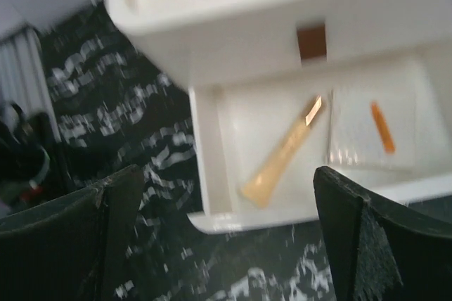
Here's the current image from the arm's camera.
In which direction and by how much should the end effector translate sideways to align with the box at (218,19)?
0.6 cm to the left.
How far must the end effector move forward until its tips are level with the box?
About 10.3 cm.
